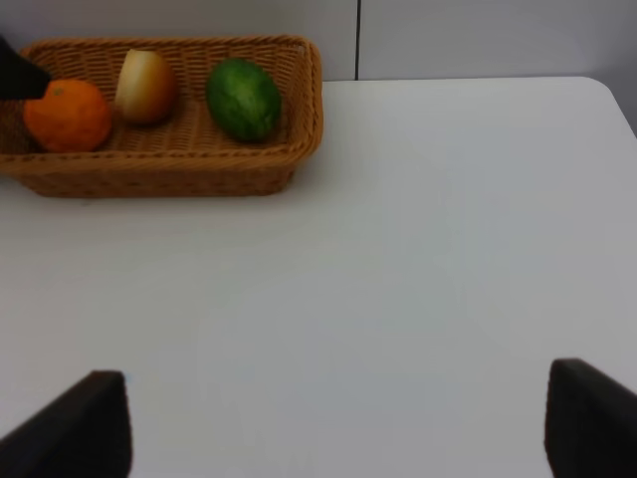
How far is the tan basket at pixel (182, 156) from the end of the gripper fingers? 0.403 m
